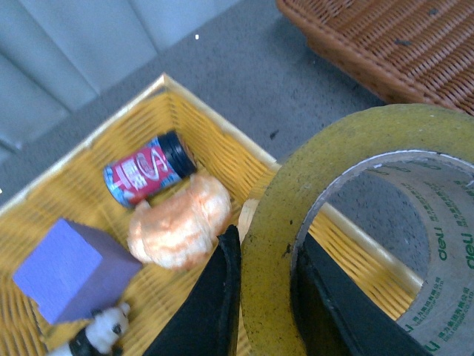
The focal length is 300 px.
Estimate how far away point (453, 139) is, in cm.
8.9
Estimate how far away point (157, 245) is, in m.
0.23
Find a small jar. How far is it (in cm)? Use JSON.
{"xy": [161, 163], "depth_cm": 26.1}
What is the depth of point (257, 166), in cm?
23.4
